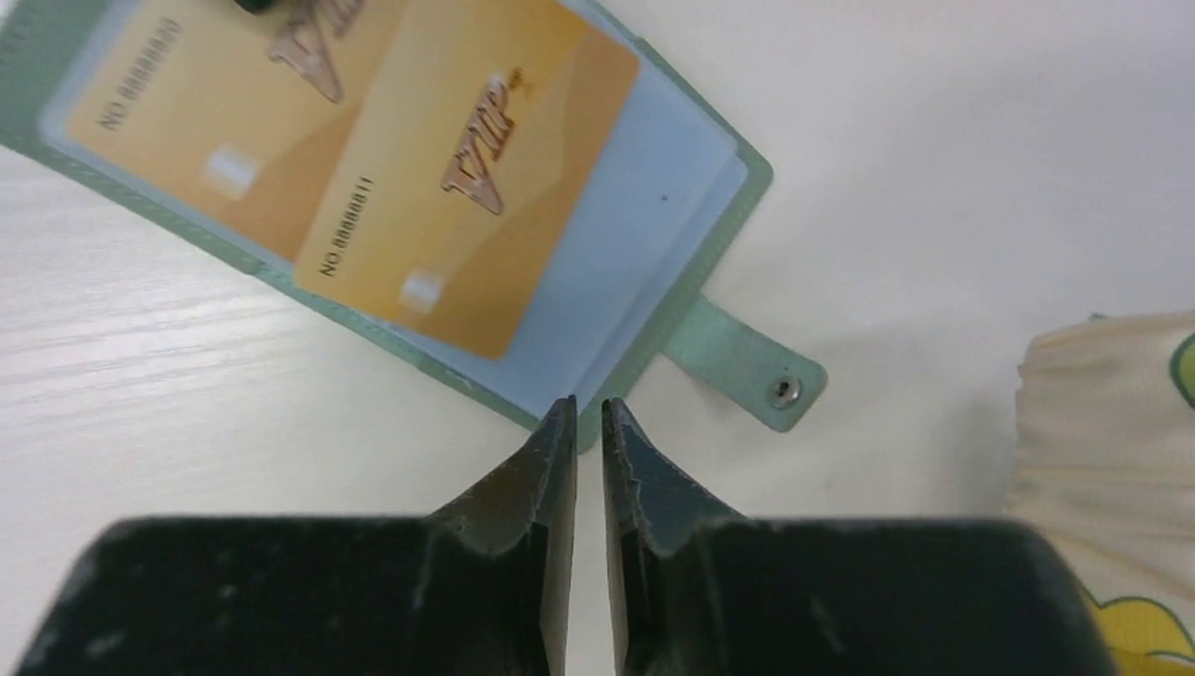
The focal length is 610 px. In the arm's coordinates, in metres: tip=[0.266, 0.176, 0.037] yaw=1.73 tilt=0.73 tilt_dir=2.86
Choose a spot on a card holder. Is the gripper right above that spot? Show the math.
Card holder: pixel (612, 316)
Going straight down, the gripper lands at: (560, 382)
Error right in the image ≈ 0.015 m
Error up in the image ≈ 0.018 m
Image right, in the arm's axes = (cos(yaw), sin(yaw)) = (cos(1.73), sin(1.73)) = (-0.159, 0.987)
Image up, in the arm's axes = (-sin(yaw), cos(yaw)) = (-0.987, -0.159)
Move = error right · image right + error up · image up = 0.015 · (-0.159, 0.987) + 0.018 · (-0.987, -0.159) = (-0.020, 0.012) m
Target = tip + move = (0.266, 0.176) + (-0.020, 0.012) = (0.246, 0.188) m
Length of the move = √((-0.020)² + 0.012²) = 0.023 m
Lined up (within 0.02 m)? 0.023 ≥ 0.02, so no
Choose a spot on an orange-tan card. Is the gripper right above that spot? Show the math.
Orange-tan card: pixel (491, 106)
Going straight down, the gripper lands at: (560, 382)
Error right in the image ≈ -0.018 m
Error up in the image ≈ 0.072 m
Image right, in the arm's axes = (cos(yaw), sin(yaw)) = (cos(1.73), sin(1.73)) = (-0.159, 0.987)
Image up, in the arm's axes = (-sin(yaw), cos(yaw)) = (-0.987, -0.159)
Move = error right · image right + error up · image up = -0.018 · (-0.159, 0.987) + 0.072 · (-0.987, -0.159) = (-0.068, -0.029) m
Target = tip + move = (0.266, 0.176) + (-0.068, -0.029) = (0.198, 0.147) m
Length of the move = √((-0.068)² + (-0.029)²) = 0.074 m
Lined up (within 0.02 m)? 0.074 ≥ 0.02, so no
